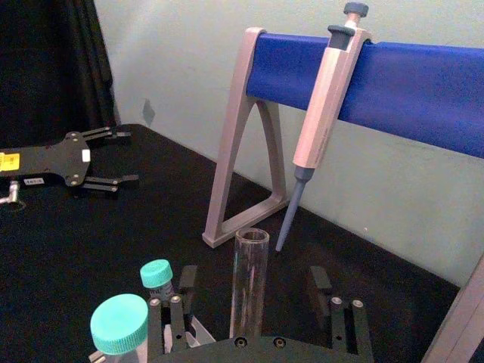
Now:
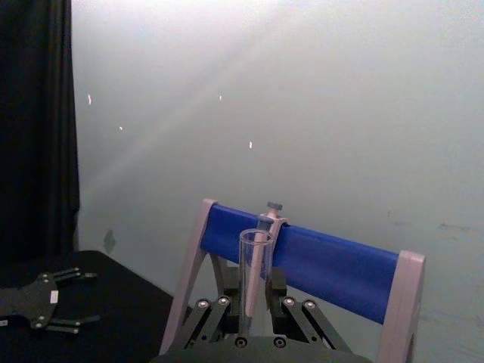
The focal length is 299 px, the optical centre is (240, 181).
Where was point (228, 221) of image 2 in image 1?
[280, 53]
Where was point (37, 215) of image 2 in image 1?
[72, 89]
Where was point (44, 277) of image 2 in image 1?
[73, 136]
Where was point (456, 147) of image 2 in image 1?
out of view
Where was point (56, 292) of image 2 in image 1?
[87, 151]
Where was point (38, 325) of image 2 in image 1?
[74, 183]
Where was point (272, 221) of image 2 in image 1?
[352, 33]
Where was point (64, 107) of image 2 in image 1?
out of view
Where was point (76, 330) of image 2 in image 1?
[115, 189]
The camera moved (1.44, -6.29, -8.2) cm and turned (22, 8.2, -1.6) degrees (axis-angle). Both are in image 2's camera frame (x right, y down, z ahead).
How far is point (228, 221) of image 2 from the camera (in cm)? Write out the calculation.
In image 1: (280, 53)
Lens distortion: small
With the camera's turn undone = (280, 53) rotated by (-22, -8.2, 1.6) degrees = (237, 176)
Parallax in y = 176 - 221 = -45 px
Pixels from centre = 176 - 181 = -5 px
Depth = (focal length * move down - pixels from centre * move ahead) / parallax = (299 * (-6.29) - (-5) * (-8.2)) / (-45) = (-1880.71 - 41) / (-45) = -1921.71 / (-45) = 42.7 cm
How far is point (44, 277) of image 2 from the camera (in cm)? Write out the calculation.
In image 1: (73, 136)
Lens distortion: small
With the camera's turn undone = (73, 136) rotated by (-22, -8.2, 1.6) degrees = (8, 248)
Parallax in x = 8 - 44 = -36 px
Pixels from centre = 8 - 240 = -232 px
Depth = (focal length * move right - pixels from centre * move ahead) / parallax = (299 * 1.44 - (-232) * (-8.2)) / (-36) = (430.56 - 1902.4) / (-36) = -1471.84 / (-36) = 40.9 cm
